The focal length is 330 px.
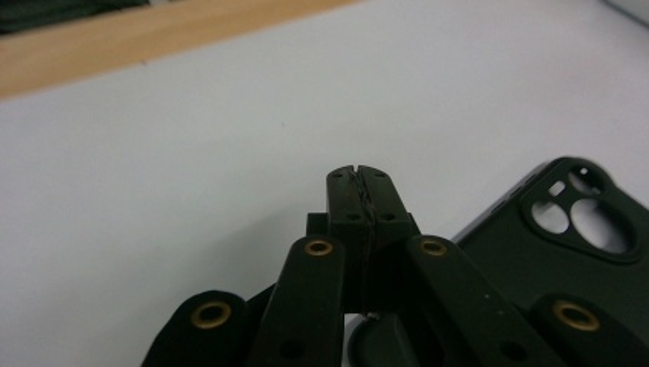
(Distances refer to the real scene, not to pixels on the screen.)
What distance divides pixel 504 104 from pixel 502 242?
10.6cm

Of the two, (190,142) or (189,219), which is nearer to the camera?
(189,219)

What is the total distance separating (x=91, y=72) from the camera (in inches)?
8.63

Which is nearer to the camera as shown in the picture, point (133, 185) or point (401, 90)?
point (133, 185)

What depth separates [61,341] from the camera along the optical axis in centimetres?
12.2

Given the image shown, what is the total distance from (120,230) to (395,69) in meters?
0.185

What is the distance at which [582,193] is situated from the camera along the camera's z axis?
16.4cm

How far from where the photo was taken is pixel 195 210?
0.508 ft

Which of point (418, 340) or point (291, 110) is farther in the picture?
point (291, 110)

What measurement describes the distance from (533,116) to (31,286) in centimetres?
27.3

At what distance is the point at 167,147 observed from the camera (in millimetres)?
173

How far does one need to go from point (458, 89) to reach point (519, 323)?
0.632ft

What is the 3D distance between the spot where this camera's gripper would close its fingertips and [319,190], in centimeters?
5.5

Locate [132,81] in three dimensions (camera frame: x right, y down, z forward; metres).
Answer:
(-0.114, -0.061, 0.197)

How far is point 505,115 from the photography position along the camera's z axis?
20.6cm

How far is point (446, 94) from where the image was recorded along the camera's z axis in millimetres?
212

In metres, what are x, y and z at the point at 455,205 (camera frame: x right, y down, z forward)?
(0.067, 0.011, 0.167)

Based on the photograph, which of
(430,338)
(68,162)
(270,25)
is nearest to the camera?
(430,338)

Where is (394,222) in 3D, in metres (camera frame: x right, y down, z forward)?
(0.017, 0.009, 0.079)

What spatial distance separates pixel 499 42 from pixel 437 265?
0.810ft

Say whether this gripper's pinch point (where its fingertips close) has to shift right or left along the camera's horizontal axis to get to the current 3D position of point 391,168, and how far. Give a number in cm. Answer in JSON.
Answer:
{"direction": "right", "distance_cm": 2.5}

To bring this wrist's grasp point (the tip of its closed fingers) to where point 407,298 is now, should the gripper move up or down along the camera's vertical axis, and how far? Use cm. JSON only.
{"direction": "down", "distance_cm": 1.9}

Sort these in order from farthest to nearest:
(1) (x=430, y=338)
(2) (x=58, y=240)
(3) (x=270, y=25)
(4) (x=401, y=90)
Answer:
(3) (x=270, y=25) > (4) (x=401, y=90) > (2) (x=58, y=240) > (1) (x=430, y=338)

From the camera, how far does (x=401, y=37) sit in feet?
0.794

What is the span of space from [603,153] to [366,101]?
14.4 centimetres

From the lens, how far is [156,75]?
20.1 centimetres

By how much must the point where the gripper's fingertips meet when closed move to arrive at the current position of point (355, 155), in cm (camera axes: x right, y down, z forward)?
(0.7, -2.2, 6.8)
